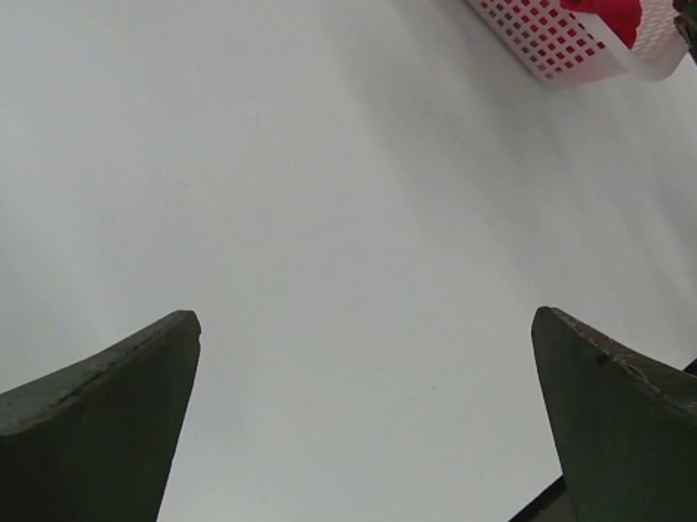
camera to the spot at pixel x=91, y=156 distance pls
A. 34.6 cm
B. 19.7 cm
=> A. 34.6 cm
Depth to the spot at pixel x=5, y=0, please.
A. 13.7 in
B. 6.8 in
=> A. 13.7 in
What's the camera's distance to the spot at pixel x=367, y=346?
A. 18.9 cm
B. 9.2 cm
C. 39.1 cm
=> C. 39.1 cm
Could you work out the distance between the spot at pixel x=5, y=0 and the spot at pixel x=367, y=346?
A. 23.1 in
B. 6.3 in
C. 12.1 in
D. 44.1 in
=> C. 12.1 in
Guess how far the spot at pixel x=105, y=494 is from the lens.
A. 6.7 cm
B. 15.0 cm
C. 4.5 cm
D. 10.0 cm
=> D. 10.0 cm
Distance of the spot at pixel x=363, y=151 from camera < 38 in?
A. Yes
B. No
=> A. Yes
